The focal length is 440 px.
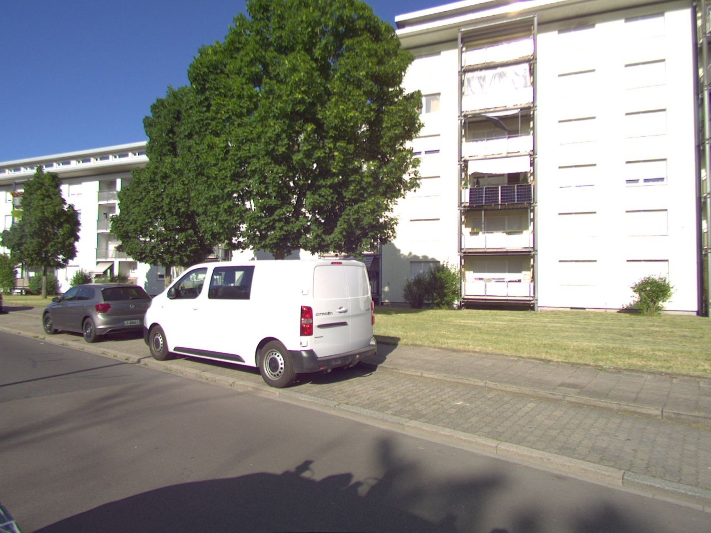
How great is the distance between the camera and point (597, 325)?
48.4 ft

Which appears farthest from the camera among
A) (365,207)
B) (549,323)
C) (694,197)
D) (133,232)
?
(694,197)

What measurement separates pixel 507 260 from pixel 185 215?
1942 cm

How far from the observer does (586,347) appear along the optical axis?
924 cm

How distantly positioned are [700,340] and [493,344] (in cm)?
534

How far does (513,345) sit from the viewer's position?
372 inches

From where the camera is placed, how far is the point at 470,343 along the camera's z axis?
31.1ft

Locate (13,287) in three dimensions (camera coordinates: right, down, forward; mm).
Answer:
(-32045, 1920, 39276)

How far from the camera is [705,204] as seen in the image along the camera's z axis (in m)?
25.6

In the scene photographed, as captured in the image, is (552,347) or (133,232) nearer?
(552,347)

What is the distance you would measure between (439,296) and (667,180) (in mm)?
14476

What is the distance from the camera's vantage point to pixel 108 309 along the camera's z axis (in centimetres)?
1047

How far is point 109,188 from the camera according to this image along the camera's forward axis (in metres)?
43.3

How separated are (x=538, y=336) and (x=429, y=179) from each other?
20241 millimetres

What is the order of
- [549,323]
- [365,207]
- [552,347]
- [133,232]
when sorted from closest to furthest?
[552,347] < [365,207] < [549,323] < [133,232]

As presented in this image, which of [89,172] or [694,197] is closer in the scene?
[694,197]

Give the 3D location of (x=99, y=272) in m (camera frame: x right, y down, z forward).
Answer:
(-24.16, 0.59, 40.20)

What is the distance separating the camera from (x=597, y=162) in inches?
1063

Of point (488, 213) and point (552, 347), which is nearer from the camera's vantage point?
point (552, 347)

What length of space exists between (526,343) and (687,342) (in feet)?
12.8

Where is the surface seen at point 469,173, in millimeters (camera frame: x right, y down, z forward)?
(6655, -5251, 26456)

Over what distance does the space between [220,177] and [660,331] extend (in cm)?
1348

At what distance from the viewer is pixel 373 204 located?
13.5 metres
